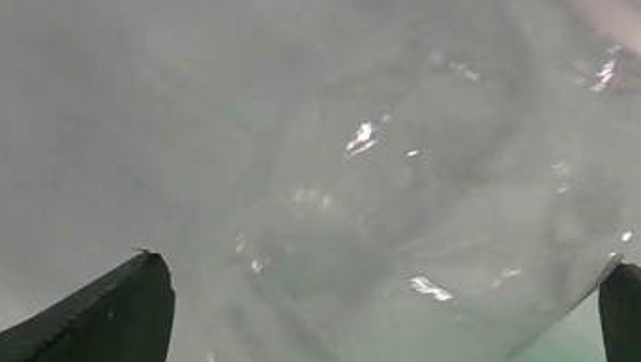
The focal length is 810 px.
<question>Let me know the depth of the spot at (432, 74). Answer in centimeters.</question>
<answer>I'd estimate 17.3 cm.</answer>
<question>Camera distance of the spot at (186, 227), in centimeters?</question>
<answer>That's 22.7 cm.</answer>
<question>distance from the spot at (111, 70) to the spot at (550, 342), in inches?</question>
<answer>Around 5.2 in.</answer>
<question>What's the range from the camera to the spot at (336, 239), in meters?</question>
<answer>Its depth is about 0.207 m.</answer>
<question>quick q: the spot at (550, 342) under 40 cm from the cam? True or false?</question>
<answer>true</answer>
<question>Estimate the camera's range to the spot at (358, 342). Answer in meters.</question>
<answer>Estimated at 0.222 m.</answer>
